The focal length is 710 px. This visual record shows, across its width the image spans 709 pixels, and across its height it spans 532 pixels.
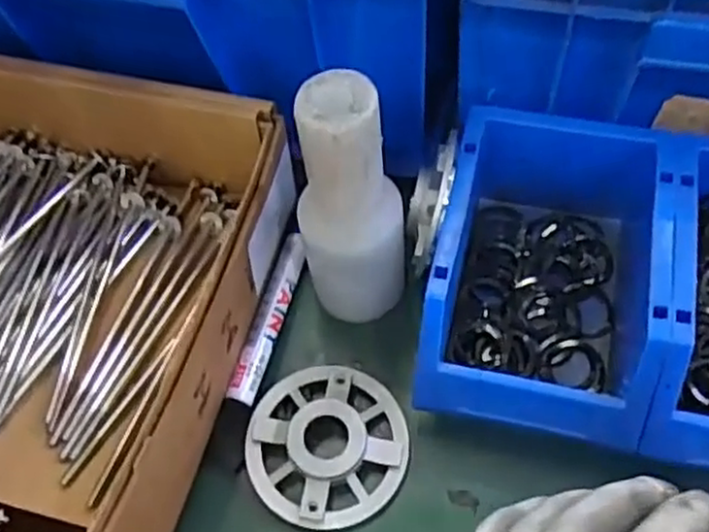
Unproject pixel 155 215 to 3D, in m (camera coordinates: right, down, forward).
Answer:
(-0.112, -0.029, 0.404)

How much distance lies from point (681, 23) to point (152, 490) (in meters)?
0.308

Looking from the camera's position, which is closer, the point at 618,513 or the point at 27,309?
the point at 618,513

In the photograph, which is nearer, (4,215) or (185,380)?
(185,380)

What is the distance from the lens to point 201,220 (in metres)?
0.405

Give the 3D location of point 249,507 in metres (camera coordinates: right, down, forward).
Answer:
(-0.051, 0.117, 0.346)

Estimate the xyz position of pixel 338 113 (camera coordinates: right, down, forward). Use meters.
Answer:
(-0.006, -0.060, 0.278)

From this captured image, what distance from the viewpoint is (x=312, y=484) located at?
1.119 feet

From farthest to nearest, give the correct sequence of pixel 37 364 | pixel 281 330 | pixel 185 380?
pixel 281 330 > pixel 37 364 > pixel 185 380

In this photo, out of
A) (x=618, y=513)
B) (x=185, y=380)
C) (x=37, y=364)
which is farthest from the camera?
(x=37, y=364)

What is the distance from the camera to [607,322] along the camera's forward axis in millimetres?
378

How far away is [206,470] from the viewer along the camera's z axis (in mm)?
357

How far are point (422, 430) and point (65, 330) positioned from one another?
186mm

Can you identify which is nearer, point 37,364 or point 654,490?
point 654,490

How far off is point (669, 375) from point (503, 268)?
115mm

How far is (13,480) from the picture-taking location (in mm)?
319

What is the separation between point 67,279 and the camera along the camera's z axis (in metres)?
0.374

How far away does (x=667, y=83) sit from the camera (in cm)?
35.2

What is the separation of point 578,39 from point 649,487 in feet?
0.740

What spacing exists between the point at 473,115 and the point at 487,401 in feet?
0.482

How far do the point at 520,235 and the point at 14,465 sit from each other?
283mm

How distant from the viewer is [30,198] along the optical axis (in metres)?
0.415

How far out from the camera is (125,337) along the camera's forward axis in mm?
356
